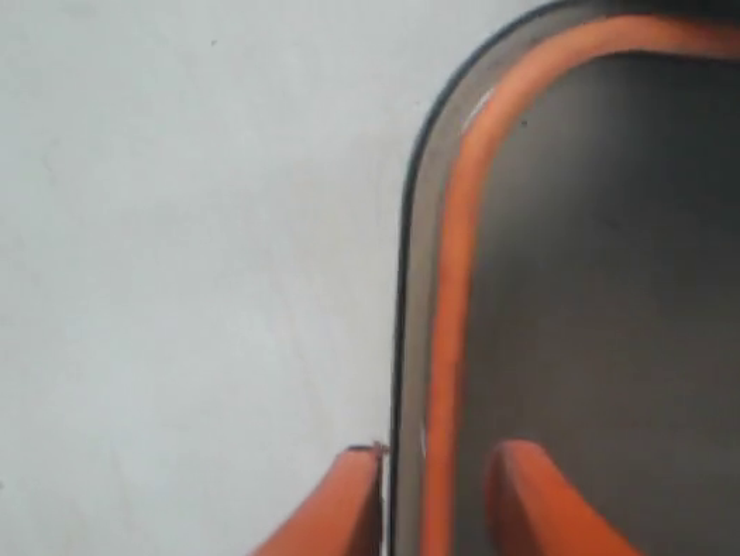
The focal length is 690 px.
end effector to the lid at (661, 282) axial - 7 cm
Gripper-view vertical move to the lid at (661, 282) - up
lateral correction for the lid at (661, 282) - right: 6 cm
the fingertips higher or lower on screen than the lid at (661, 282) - lower
